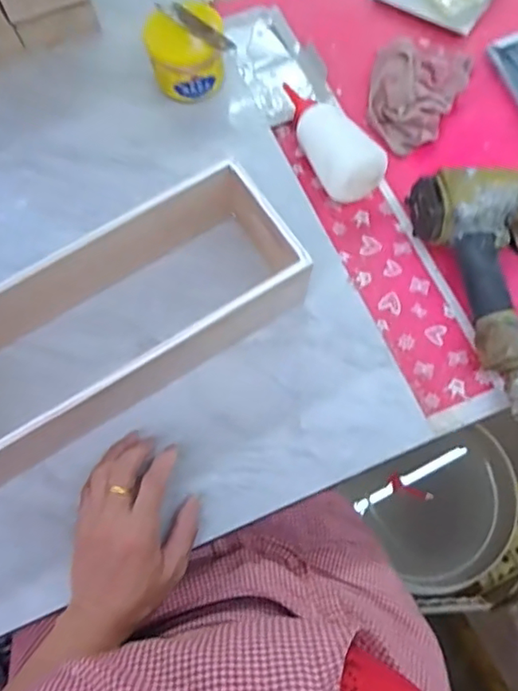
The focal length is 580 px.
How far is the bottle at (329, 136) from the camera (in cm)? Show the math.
Edges: (283, 84), (383, 179)
Real size ≈ 14.3 cm
Size in pixels = √((383 - 283)² + (179 - 84)²) = 138 px
Distance from the camera = focal length × real size / size in pixels = 580 × 14.3 / 138 = 60.1 cm
